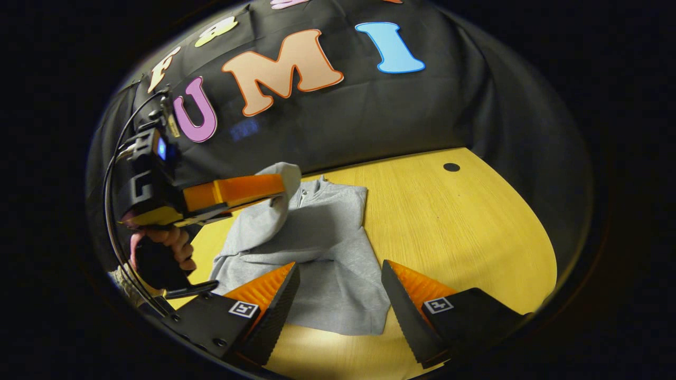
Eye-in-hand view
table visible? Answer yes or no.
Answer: Yes
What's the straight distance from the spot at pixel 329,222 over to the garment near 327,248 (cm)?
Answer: 8.4 cm
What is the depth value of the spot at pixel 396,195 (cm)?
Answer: 42.5 cm
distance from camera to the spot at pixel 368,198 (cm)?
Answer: 44.6 cm
